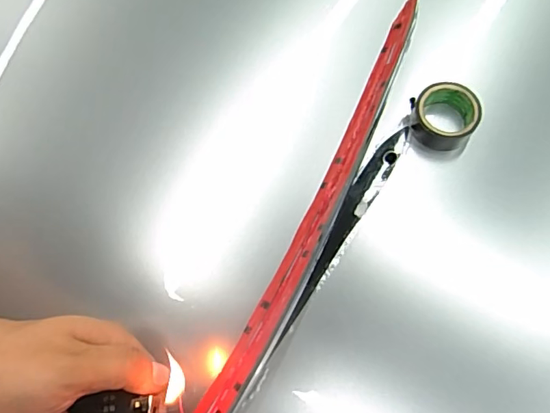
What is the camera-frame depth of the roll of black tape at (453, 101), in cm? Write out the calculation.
Edges: (411, 115), (482, 115)
Real span across the line of sight: about 5.1 cm
Apparent span = 482 - 411 = 71 px
Focal length: about 480 px
Depth = focal length * real span / apparent span = 480 * 5.1 / 71 = 34.5 cm
